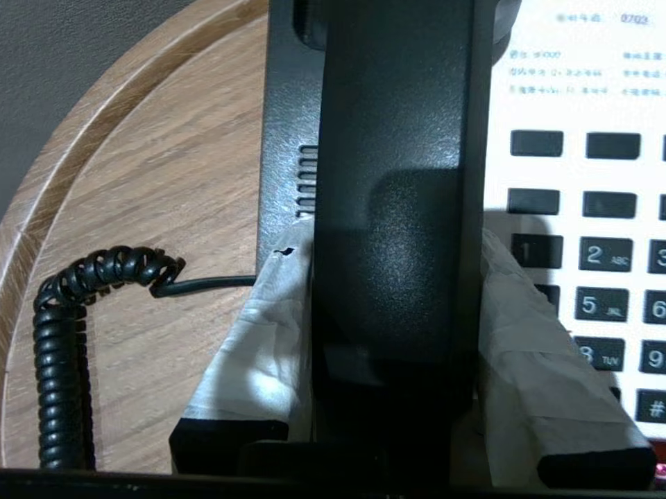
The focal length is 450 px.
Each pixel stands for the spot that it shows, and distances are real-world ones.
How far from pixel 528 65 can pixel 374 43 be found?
0.216 feet

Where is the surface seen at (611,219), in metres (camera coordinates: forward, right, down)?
(0.131, 0.083, -0.009)

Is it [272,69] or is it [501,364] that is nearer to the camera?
[501,364]

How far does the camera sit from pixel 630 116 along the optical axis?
0.424ft

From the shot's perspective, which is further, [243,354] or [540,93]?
[540,93]

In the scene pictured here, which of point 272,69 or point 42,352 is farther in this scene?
point 42,352

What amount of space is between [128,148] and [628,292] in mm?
201

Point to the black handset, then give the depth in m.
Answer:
(397, 172), 0.089 m

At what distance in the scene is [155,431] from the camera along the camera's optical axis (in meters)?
0.197

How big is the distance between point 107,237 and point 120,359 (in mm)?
54

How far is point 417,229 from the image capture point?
87 mm

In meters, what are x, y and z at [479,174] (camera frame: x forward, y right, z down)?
(0.090, 0.029, -0.015)

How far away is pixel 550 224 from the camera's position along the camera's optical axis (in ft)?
0.435

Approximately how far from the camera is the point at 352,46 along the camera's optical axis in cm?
9.3

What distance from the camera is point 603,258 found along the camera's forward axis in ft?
0.429

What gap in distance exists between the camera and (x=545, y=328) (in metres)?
0.078

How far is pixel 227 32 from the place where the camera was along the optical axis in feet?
0.655

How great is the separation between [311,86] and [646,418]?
5.65 inches

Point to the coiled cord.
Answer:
(63, 346)
